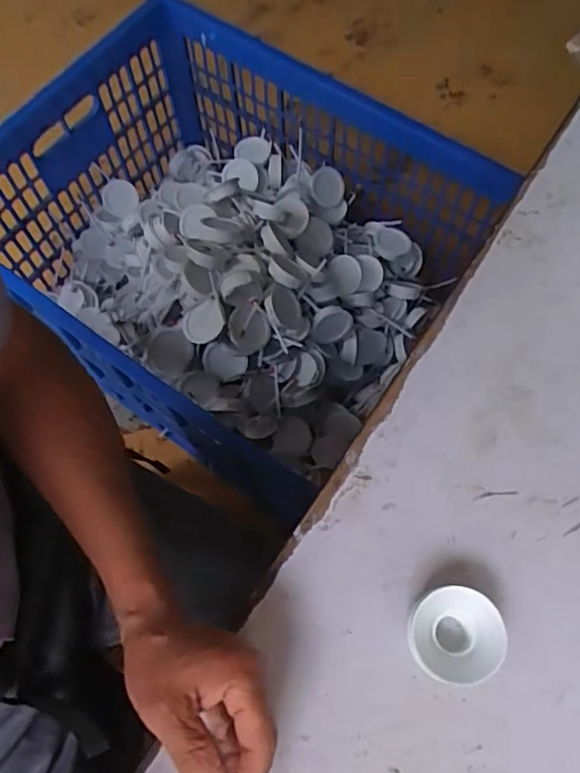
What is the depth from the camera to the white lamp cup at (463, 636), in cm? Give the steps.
Edge pixels: (457, 585), (457, 685)
Actual span across the view ≈ 6.3 cm
Span in the image = 685 − 585 = 100 px
Focal length ≈ 590 px
Distance from the camera = focal length × actual span / span in the image = 590 × 6.3 / 100 = 37.2 cm
